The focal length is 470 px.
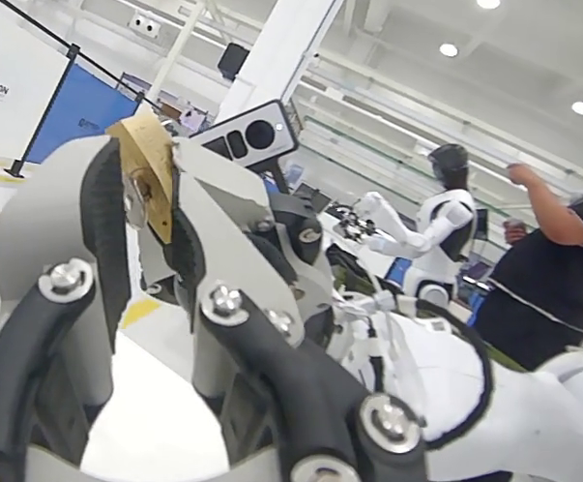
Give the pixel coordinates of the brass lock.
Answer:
(152,155)

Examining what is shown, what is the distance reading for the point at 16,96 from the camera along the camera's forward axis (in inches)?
108.64

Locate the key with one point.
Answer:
(135, 200)

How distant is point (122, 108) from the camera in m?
4.098

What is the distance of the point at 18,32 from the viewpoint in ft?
8.006

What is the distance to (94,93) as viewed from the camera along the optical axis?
11.675ft
